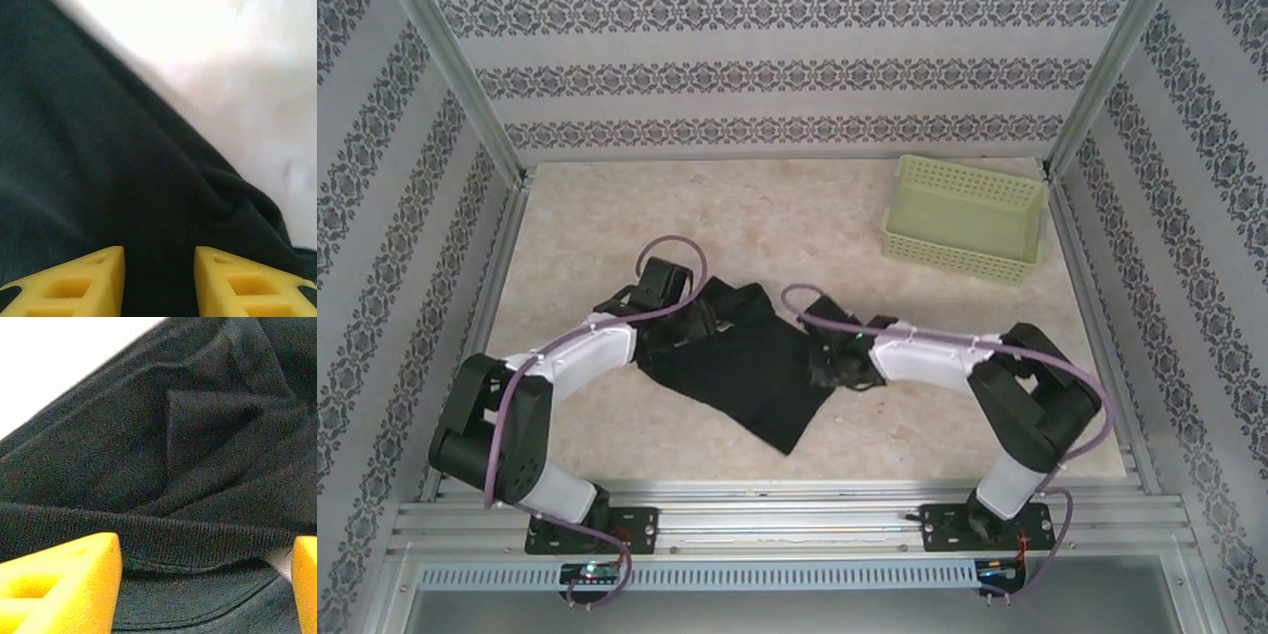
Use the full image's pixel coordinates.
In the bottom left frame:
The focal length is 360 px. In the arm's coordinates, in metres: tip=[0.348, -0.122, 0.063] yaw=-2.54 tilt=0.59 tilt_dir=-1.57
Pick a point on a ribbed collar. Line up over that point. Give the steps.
Ribbed collar: at (193, 539)
Spot straight below the gripper: (200, 546)
Error right in the picture ≈ -0.001 m
Error up in the picture ≈ 0.002 m
Picture right, in the arm's axes = (cos(yaw), sin(yaw)) = (cos(-2.54), sin(-2.54)) = (-0.824, -0.566)
Picture up, in the arm's axes = (-sin(yaw), cos(yaw)) = (0.566, -0.824)
Move = error right × picture right + error up × picture up = -0.001 × (-0.824, -0.566) + 0.002 × (0.566, -0.824) = (0.002, -0.001) m
New position = tip + move = (0.348, -0.122) + (0.002, -0.001) = (0.350, -0.123) m
Distance to move = √(0.002² + (-0.001)²) = 0.002 m
Lined up before the move (within 0.02 m)? 0.002 < 0.02, so yes
